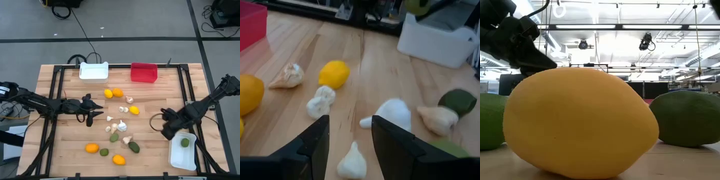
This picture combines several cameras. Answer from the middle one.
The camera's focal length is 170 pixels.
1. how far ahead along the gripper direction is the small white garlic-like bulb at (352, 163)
Roughly 2.3 inches.
